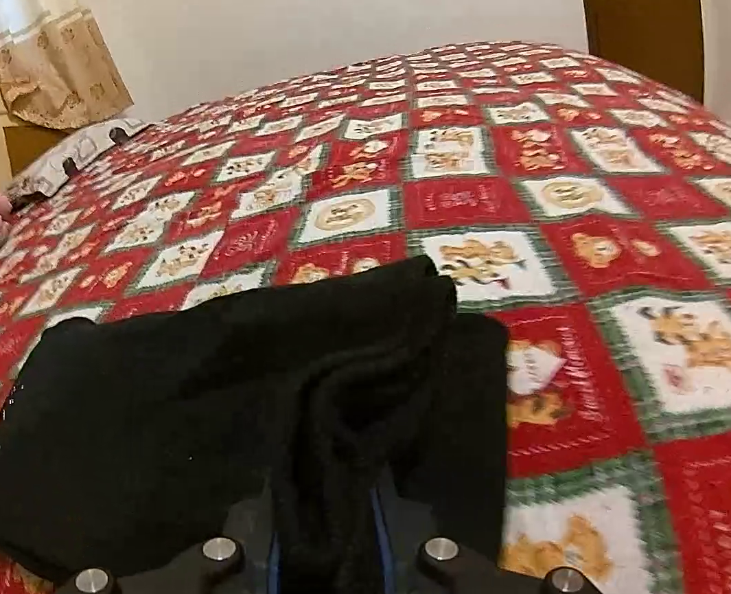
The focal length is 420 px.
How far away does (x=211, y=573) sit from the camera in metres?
0.06

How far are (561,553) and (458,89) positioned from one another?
29.71 inches

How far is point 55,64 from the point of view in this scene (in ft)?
4.00

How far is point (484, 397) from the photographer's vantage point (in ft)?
0.50

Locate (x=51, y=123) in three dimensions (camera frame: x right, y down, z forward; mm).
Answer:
(-1195, -746, 1228)

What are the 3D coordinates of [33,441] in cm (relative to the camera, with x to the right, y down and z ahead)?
(-17.4, 7.0, 16.2)

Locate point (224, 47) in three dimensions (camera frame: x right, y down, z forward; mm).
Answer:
(-698, -1359, 1874)

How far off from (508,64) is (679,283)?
848mm

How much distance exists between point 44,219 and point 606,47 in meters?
2.66

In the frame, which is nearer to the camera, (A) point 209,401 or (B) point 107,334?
(A) point 209,401

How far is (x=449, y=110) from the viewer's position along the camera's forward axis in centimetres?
53.9

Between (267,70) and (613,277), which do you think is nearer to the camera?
(613,277)

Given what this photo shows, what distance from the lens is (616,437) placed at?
13.4cm

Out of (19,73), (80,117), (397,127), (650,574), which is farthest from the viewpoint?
(80,117)

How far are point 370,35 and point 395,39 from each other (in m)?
0.13

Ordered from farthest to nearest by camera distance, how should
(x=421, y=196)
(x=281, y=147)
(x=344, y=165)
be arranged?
(x=281, y=147) > (x=344, y=165) > (x=421, y=196)

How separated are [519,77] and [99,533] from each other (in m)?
0.89

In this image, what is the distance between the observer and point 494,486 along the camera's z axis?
0.422ft

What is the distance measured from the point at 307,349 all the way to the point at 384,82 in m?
0.88

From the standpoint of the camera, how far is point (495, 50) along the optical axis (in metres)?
1.06

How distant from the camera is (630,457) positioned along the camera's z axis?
12.5 cm

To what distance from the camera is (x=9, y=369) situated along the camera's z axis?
0.969 ft

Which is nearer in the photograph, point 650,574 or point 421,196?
point 650,574
